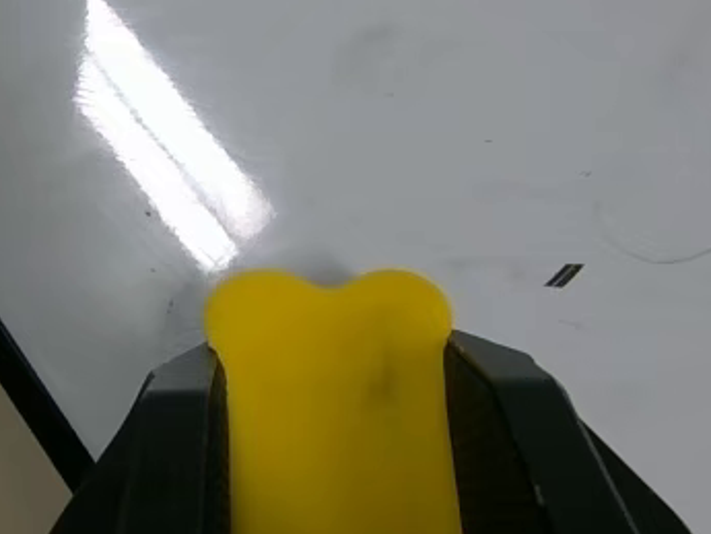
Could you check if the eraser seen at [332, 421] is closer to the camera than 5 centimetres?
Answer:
no
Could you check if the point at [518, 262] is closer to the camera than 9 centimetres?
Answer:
no
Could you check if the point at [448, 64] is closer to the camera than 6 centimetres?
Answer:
no
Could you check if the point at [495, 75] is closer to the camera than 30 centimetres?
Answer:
yes
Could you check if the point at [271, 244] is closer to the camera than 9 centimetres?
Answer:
no
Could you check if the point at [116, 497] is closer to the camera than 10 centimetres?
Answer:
yes
